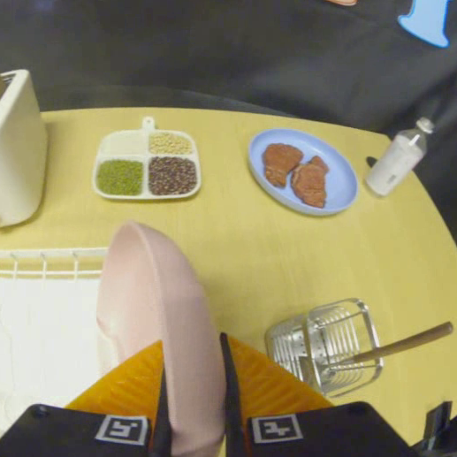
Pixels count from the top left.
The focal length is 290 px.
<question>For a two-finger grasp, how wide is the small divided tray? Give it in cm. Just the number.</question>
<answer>16.1</answer>
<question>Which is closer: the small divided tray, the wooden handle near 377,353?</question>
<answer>wooden handle</answer>
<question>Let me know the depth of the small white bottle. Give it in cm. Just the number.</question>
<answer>37.4</answer>
